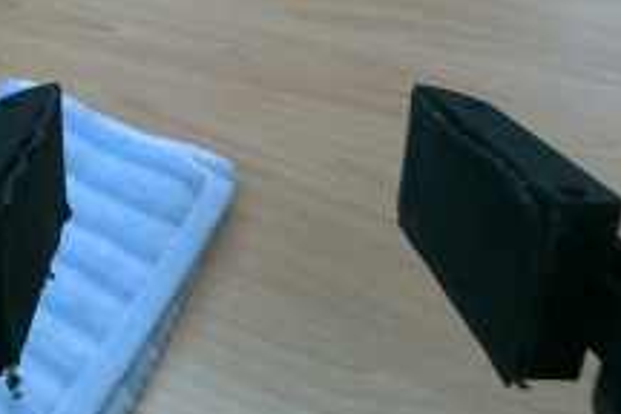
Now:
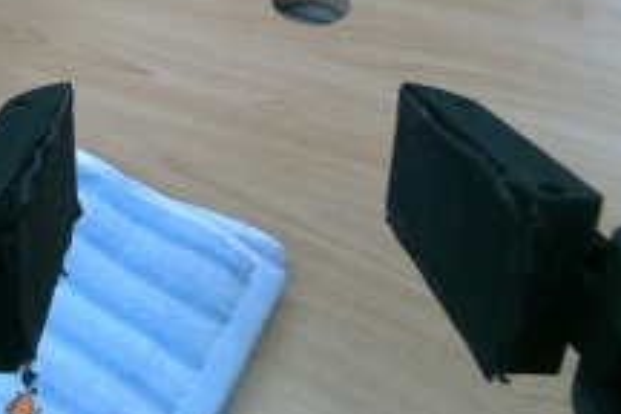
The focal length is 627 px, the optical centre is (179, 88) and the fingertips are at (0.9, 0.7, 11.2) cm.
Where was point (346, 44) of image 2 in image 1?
[296, 0]
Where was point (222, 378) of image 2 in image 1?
[176, 272]
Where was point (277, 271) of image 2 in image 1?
[226, 183]
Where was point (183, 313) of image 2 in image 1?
[141, 220]
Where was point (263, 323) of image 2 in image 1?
[212, 228]
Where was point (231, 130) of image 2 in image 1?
[188, 75]
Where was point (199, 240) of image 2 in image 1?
[155, 157]
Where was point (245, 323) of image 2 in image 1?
[197, 226]
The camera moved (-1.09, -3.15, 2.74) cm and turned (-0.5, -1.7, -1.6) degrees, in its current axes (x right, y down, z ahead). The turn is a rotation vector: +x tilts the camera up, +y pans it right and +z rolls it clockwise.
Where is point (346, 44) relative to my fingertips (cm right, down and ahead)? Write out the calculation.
In image 1: (296, 0)
Lens distortion: small
With the camera's turn undone = (296, 0) rotated by (0.5, 1.7, 1.6) degrees = (318, -3)
Disparity in y = -3 − 44 = -47 px
Pixels from centre = -3 − 88 = -91 px
Depth = (focal length × move down − pixels from centre × move ahead) / disparity = (627 × (-3.15) − (-91) × 2.74) / (-47) = (-1975.05 − (-249.34)) / (-47) = -1725.71 / (-47) = 36.7 cm
Right of the camera = (x − centre x) × depth / focal length = (346 − 179) × 36.7 / 627 = 9.8 cm
Down from the camera = (y − centre y) × depth / focal length = (44 − 88) × 36.7 / 627 = -2.6 cm
Offset = (right, down, depth) − fingertips = (9.8, -2.6, 36.7) − (0.9, 0.7, 11.2) = (8.9, -3.3, 25.5) cm
Would closing now pinch that exact spot? no
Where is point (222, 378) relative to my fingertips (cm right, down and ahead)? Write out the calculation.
In image 1: (176, 272)
Lens distortion: small
With the camera's turn undone = (176, 272) rotated by (0.5, 1.7, 1.6) degrees = (190, 266)
Disparity in y = 266 − 378 = -112 px
Pixels from centre = 266 − 88 = 178 px
Depth = (focal length × move down − pixels from centre × move ahead) / disparity = (627 × (-3.15) − 178 × 2.74) / (-112) = (-1975.05 − 487.72) / (-112) = -2462.77 / (-112) = 22.0 cm
Right of the camera = (x − centre x) × depth / focal length = (222 − 179) × 22.0 / 627 = 1.5 cm
Down from the camera = (y − centre y) × depth / focal length = (378 − 88) × 22.0 / 627 = 10.2 cm
Offset = (right, down, depth) − fingertips = (1.5, 10.2, 22.0) − (0.9, 0.7, 11.2) = (0.6, 9.5, 10.8) cm
Would closing now pinch that exact spot? no
